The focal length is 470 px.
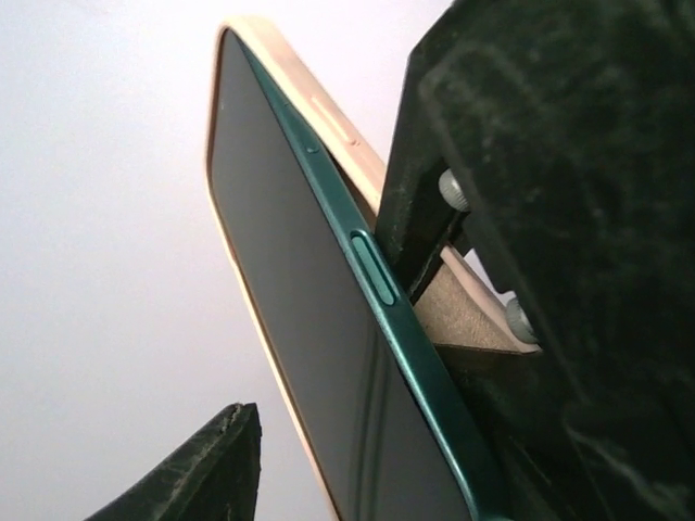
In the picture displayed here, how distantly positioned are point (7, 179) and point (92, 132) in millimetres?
93

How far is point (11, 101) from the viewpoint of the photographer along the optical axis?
0.422 m

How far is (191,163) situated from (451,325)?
0.393 metres

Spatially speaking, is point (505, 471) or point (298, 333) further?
point (298, 333)

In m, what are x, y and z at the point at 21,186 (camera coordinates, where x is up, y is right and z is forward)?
(0.069, -0.303, 0.437)

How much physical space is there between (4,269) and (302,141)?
471 millimetres

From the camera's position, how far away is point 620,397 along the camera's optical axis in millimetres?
38

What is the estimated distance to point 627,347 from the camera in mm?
38

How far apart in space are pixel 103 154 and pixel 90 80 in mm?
65

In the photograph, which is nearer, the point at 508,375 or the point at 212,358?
the point at 508,375

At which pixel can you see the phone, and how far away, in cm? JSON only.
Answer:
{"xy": [312, 326], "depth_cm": 12.3}

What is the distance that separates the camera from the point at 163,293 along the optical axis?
1.510 ft

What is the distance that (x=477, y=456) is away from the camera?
0.074 meters

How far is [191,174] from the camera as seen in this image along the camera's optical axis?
0.437 meters

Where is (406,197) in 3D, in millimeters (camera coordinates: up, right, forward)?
(11, 10, 79)

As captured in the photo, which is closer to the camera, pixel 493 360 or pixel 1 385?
pixel 493 360

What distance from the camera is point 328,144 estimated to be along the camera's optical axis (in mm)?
109

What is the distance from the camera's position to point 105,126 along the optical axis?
42.7cm
